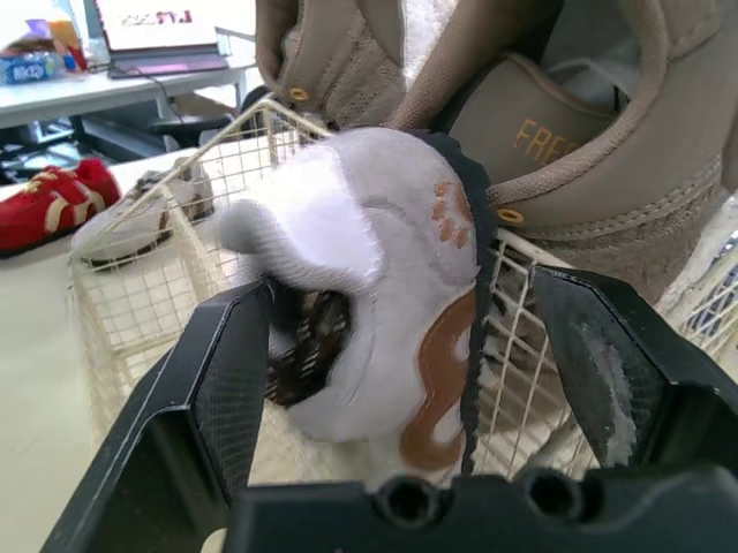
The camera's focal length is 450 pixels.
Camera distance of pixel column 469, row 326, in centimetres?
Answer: 12.6 centimetres.
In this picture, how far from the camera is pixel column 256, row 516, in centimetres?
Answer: 4.8 centimetres.
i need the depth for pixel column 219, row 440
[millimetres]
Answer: 67 millimetres.
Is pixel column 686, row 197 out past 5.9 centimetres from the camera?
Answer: Yes.
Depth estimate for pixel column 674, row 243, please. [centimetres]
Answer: 13.3 centimetres.
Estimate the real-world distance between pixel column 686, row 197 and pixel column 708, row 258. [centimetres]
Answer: 3.7 centimetres.
